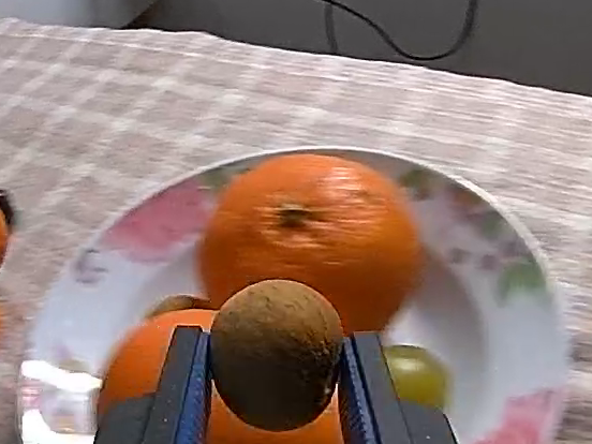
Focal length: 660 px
gripper aperture needed for the small brown round fruit? In meters, please. 0.023 m
Between the small brown round fruit near (277, 352) and the flowered white plate near (543, 363), what's the distance? In meters, please. 0.109 m
